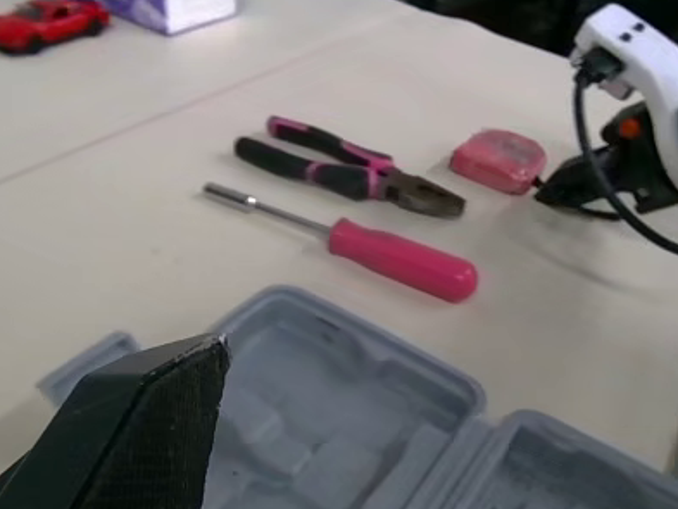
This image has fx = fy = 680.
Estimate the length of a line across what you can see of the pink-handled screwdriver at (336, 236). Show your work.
Physical size ≈ 17.6 cm
Opposite edges: (203, 188), (476, 287)
Apparent size = √((476 − 203)² + (287 − 188)²) = 290 px
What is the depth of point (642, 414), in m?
0.331
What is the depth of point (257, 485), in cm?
25.6
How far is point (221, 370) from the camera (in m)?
0.097
